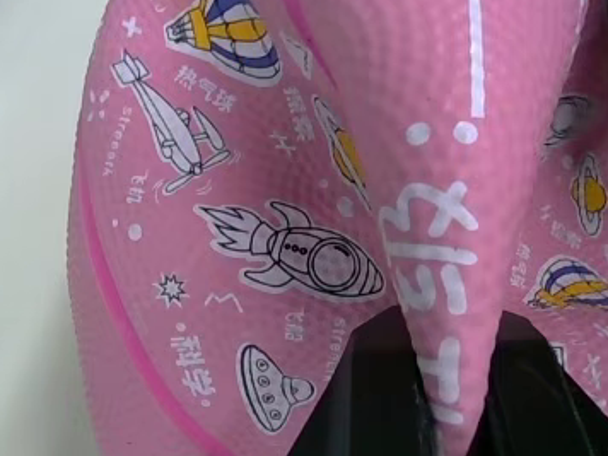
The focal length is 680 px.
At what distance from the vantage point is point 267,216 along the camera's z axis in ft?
0.405

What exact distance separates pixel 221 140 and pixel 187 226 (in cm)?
1.7

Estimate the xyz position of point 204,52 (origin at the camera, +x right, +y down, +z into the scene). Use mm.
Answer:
(-18, -32, 126)

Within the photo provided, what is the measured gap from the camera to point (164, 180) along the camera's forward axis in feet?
0.413

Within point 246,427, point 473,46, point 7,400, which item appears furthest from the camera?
point 7,400

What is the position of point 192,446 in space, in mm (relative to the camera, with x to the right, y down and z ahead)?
(-18, 36, 111)

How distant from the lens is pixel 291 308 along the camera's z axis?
118mm

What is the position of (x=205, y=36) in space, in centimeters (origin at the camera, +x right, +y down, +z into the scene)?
(-1.8, -3.5, 12.5)

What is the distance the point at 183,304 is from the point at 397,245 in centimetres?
6.2

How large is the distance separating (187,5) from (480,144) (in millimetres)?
81

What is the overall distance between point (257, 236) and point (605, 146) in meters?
0.075

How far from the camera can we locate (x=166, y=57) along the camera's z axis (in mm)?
129

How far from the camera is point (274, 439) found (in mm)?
104

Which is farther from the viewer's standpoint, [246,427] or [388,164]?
[246,427]

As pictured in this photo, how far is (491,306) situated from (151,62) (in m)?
0.090

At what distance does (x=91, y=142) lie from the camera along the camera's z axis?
0.132 meters

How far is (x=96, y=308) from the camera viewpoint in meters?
0.126

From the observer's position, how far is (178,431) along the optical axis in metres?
0.112

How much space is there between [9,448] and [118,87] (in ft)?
0.592

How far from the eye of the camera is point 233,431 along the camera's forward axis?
0.355 ft

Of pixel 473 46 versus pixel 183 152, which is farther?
pixel 183 152

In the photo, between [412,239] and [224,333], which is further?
[224,333]

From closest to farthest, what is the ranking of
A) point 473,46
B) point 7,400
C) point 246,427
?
point 473,46
point 246,427
point 7,400
